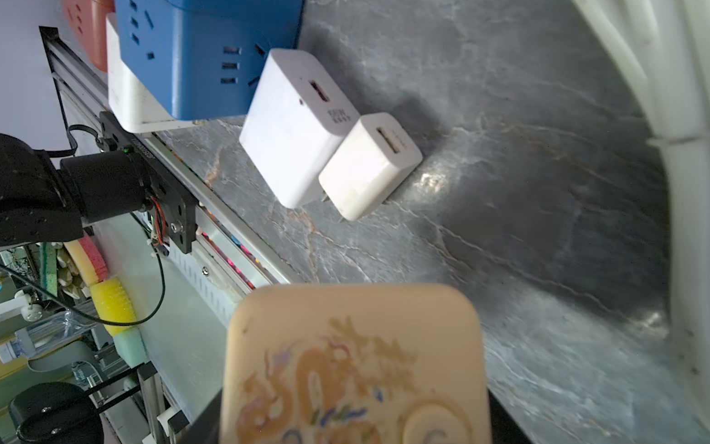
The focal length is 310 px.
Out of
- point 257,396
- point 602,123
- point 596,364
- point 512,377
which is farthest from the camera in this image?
point 512,377

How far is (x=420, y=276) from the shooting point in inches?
5.79

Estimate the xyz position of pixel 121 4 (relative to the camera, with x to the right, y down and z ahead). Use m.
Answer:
(-0.101, -0.088, 0.128)

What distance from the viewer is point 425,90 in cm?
11.8

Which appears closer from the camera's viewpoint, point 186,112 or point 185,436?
point 185,436

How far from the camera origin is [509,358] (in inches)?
5.22

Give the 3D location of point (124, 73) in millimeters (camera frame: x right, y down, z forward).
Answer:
(-126, -76, 163)

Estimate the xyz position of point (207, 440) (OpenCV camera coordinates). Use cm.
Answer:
(-3.3, 4.6, 6.9)

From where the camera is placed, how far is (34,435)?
0.744 metres

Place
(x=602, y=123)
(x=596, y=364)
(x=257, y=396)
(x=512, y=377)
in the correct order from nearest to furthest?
(x=257, y=396), (x=602, y=123), (x=596, y=364), (x=512, y=377)

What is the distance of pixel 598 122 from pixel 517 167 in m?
0.024

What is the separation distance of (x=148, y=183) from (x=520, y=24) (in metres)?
0.337

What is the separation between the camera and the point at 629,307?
0.101m

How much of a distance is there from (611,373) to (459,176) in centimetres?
8.4

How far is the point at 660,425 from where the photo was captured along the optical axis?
0.352ft

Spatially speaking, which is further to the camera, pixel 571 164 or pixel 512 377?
pixel 512 377

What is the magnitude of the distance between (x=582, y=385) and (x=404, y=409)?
9.6cm

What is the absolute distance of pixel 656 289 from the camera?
0.315 ft

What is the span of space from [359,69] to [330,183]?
0.049 metres

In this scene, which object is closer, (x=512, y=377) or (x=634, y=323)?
(x=634, y=323)

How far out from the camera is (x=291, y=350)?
6.5 centimetres

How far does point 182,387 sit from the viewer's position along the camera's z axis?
50.2 cm

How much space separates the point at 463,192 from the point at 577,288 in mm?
49
